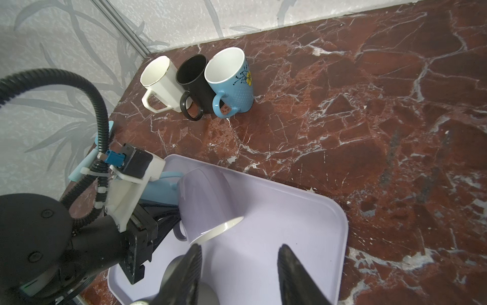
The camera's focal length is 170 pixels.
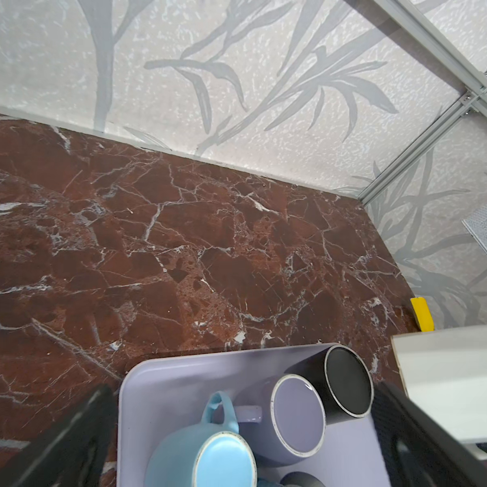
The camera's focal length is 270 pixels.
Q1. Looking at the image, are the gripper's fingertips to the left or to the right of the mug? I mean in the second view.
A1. left

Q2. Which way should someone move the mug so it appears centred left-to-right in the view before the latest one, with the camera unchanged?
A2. right

